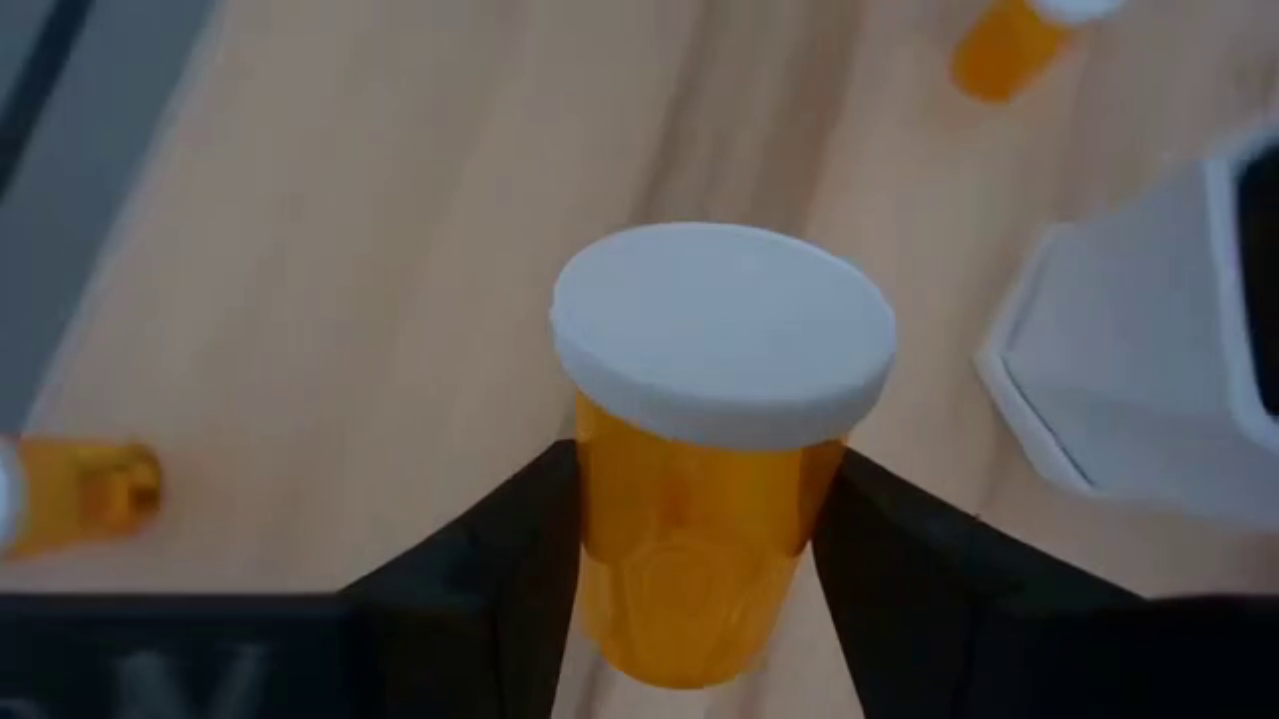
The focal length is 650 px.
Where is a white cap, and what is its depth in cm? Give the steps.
Location: (726, 330)
Edge pixels: (551, 314), (892, 357)
Size in pixels = √((892 − 551)² + (357 − 314)²) = 344 px
Physical size ≈ 4.1 cm
Distance = focal length × physical size ÷ size in pixels = 650 × 4.1 ÷ 344 = 7.7 cm
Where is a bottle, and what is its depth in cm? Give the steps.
Location: (76, 486)
Edge pixels: (80, 440), (80, 542)
Size in pixels = 542 − 440 = 102 px
Physical size ≈ 3.5 cm
Distance = focal length × physical size ÷ size in pixels = 650 × 3.5 ÷ 102 = 22.3 cm
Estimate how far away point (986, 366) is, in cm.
29.1
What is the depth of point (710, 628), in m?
0.09
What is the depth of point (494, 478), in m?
0.25
